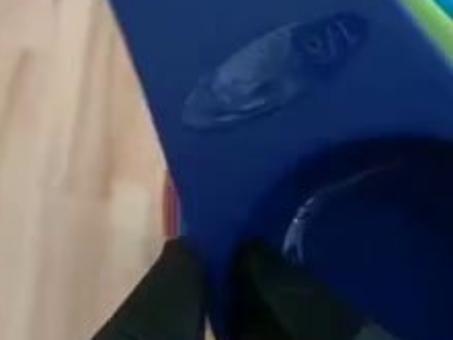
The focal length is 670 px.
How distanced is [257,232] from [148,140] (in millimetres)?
303

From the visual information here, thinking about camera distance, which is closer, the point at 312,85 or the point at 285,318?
the point at 285,318

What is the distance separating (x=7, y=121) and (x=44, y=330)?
116 mm

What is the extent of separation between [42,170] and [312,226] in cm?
27.6

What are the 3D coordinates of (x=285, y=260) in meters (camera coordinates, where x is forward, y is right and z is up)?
(0.097, 0.008, -0.013)

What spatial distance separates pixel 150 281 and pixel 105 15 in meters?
0.36

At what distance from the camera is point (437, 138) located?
3.94 inches

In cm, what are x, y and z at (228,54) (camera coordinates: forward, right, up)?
(10.3, 0.0, 1.8)

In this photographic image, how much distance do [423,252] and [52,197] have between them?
0.28m

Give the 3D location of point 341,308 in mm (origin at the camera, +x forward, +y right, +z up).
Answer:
(81, 13, -16)

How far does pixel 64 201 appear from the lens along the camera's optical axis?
36.4 centimetres

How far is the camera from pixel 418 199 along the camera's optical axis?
11.2 cm

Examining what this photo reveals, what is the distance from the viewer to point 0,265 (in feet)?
1.10

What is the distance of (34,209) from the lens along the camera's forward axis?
1.160 feet

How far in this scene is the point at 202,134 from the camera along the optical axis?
105mm

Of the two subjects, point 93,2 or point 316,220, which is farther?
point 93,2

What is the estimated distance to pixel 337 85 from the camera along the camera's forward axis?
0.331ft

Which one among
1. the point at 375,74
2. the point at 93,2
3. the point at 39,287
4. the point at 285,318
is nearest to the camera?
the point at 285,318

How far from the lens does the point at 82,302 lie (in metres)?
0.35

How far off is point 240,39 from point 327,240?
0.04 meters

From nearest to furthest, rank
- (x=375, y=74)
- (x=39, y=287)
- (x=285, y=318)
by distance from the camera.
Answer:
(x=285, y=318)
(x=375, y=74)
(x=39, y=287)

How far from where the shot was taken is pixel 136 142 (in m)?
0.40

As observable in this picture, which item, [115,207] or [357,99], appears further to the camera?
[115,207]
